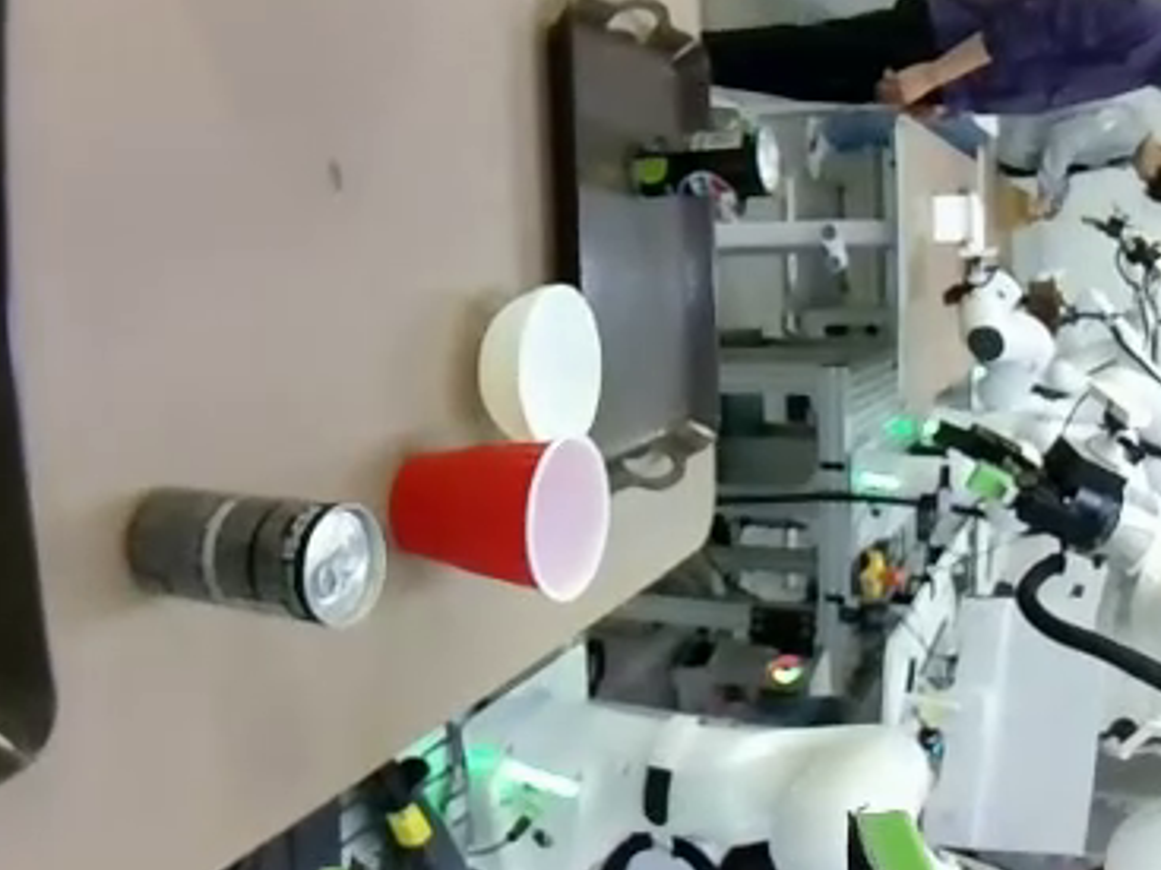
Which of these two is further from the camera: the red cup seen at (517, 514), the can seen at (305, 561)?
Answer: Between the can seen at (305, 561) and the red cup seen at (517, 514), the one that lies farther from the camera is the red cup.
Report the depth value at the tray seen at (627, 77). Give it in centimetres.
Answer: The range from the camera to the tray seen at (627, 77) is 101.6 cm.
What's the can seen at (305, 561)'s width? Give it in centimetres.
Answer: Width-wise, the can seen at (305, 561) comes in at 5.1 cm.
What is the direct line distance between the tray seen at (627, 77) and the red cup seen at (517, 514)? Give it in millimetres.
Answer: The 3D distance between the tray seen at (627, 77) and the red cup seen at (517, 514) comes to 501 mm.
